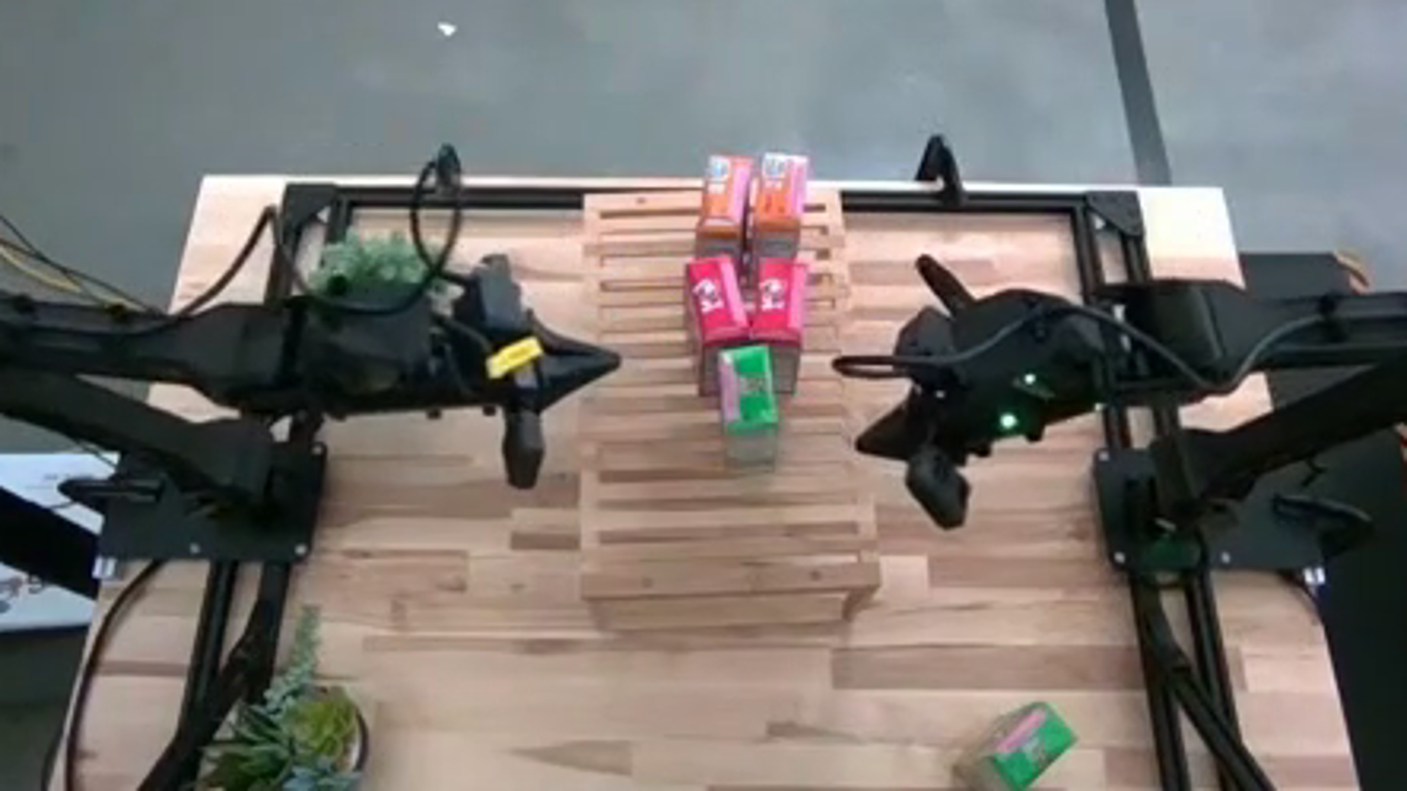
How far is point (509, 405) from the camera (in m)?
0.733
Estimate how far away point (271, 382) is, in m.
0.675
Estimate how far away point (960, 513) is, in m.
0.690
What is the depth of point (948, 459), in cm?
69.6
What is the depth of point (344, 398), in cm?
70.3
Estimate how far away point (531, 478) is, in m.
0.712
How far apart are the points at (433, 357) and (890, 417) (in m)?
0.346
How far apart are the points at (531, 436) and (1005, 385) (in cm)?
32.6
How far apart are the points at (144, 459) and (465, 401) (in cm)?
33.6
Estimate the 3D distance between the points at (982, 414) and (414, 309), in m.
0.394
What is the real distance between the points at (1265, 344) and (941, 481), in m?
0.217
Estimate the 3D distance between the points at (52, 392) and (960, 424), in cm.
68.9
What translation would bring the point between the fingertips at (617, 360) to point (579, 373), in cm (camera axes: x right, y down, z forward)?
-2.7, 1.0, -2.6
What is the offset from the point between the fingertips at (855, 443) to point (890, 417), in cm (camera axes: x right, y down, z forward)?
2.3, -2.2, -2.5
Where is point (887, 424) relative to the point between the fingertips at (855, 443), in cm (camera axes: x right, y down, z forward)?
1.9, -1.7, -3.1
